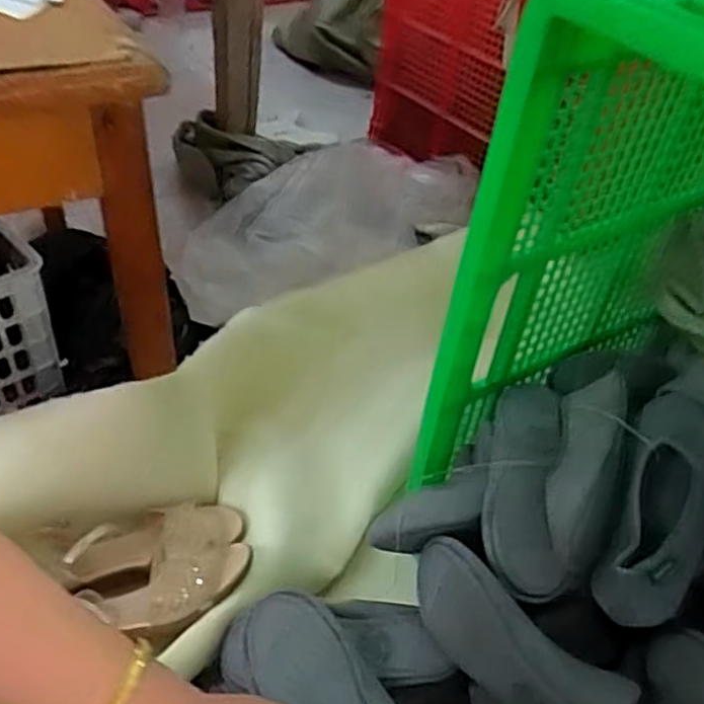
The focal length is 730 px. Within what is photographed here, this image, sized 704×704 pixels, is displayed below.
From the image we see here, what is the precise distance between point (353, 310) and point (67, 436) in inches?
19.77

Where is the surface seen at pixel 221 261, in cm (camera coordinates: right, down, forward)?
(-21.8, -14.9, 121.4)

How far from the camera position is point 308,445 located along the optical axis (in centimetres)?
99.2

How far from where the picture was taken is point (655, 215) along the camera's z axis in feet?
2.620

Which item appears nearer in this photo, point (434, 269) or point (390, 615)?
point (390, 615)

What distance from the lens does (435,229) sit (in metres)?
1.470

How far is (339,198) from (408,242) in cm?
16.9

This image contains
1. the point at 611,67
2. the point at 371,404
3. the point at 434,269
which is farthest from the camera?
the point at 434,269

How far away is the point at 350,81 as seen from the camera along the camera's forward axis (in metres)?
2.025

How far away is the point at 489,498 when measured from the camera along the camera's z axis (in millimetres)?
704

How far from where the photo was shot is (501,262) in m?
0.677

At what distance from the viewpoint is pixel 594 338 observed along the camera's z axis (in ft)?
2.866

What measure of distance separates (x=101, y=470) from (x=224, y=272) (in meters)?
0.465

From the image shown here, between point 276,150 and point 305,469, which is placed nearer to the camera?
point 305,469

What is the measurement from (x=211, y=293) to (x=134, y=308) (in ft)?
1.260

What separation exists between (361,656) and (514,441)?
0.871 feet

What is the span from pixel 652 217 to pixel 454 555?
0.425 meters

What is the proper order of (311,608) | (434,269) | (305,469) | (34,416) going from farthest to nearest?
(434,269) > (305,469) > (34,416) > (311,608)

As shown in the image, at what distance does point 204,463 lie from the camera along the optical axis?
2.725 feet

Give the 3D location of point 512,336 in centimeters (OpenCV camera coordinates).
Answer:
(16.7, -1.5, 77.1)

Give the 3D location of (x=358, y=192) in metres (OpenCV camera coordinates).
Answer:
(0.011, -0.309, 1.435)

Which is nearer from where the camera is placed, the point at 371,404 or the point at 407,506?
the point at 407,506

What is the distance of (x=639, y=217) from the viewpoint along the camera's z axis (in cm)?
78.4
